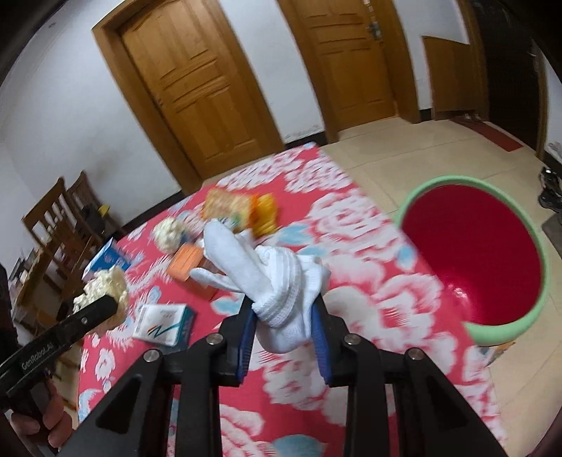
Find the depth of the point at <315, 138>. I'd say 63.5 in.
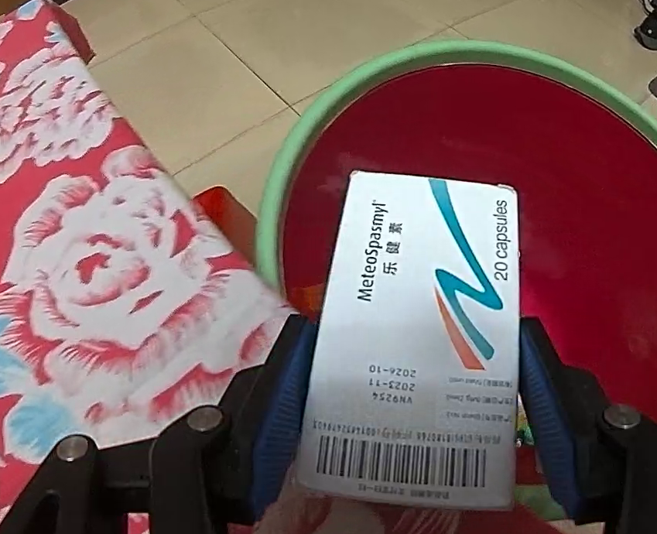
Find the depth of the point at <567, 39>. I'd say 42.7 in.
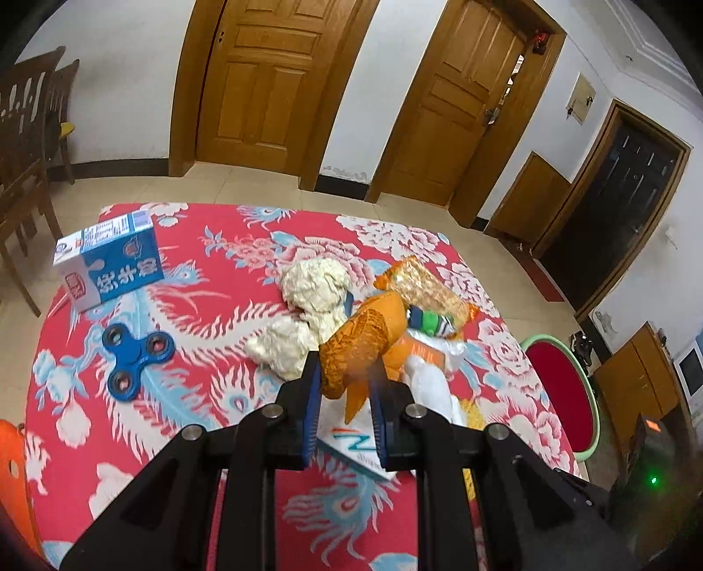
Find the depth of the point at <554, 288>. I'd say 79.5 in.
